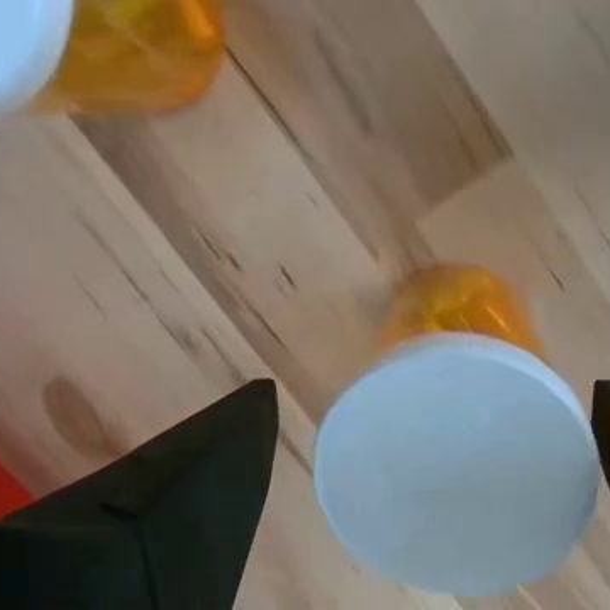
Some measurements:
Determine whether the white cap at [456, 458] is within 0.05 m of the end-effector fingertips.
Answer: yes
